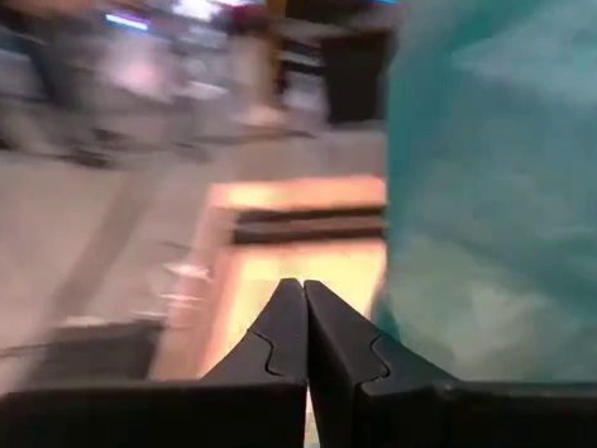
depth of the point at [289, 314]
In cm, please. The camera is 8.1 cm from the point at [289, 314].
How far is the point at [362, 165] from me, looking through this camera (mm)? I'd estimate 2357 mm.
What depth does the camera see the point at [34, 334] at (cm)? Estimated at 158.5 cm.
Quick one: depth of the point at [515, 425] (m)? Close to 0.037 m.
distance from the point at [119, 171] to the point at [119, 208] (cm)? They're about 47.1 cm apart.
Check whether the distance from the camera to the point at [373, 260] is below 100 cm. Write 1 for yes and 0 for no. 1
